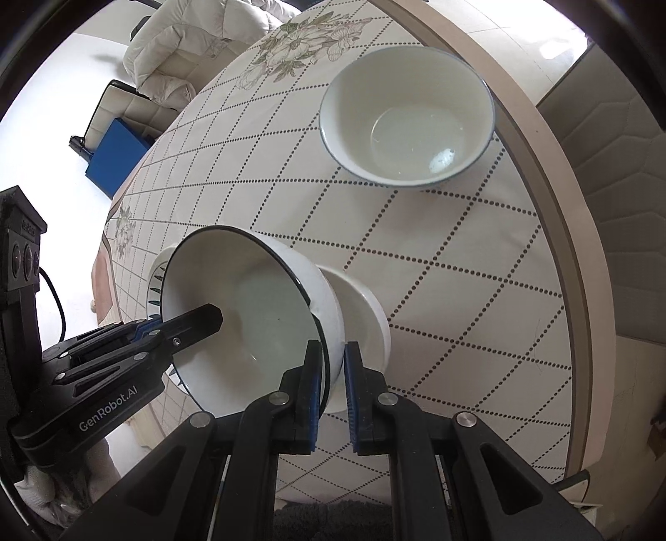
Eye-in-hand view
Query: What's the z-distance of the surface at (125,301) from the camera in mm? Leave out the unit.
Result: 472
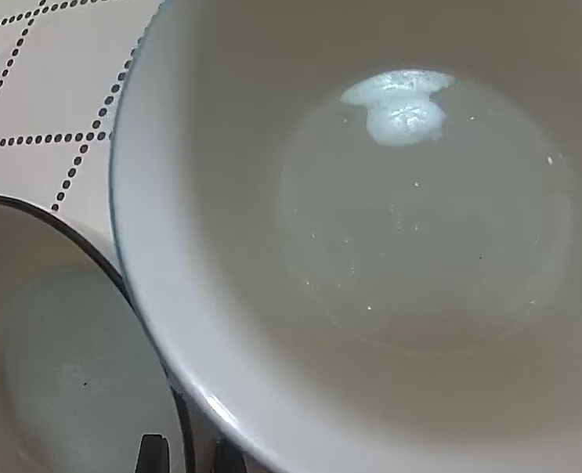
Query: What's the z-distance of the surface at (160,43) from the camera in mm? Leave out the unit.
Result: 82
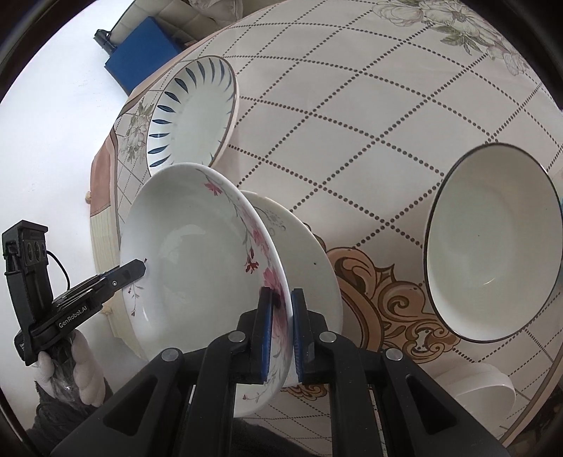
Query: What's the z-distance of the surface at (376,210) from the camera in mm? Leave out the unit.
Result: 157
